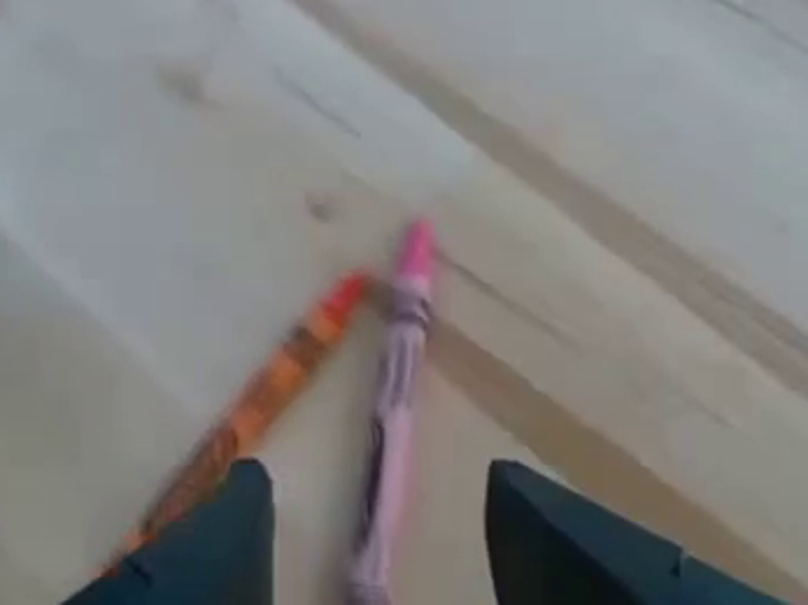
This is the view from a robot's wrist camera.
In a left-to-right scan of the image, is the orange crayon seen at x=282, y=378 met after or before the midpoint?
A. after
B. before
B

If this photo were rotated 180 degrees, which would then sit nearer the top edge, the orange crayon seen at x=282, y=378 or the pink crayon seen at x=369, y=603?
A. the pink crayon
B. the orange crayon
A

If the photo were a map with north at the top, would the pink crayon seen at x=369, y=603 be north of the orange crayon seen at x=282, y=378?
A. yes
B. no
B

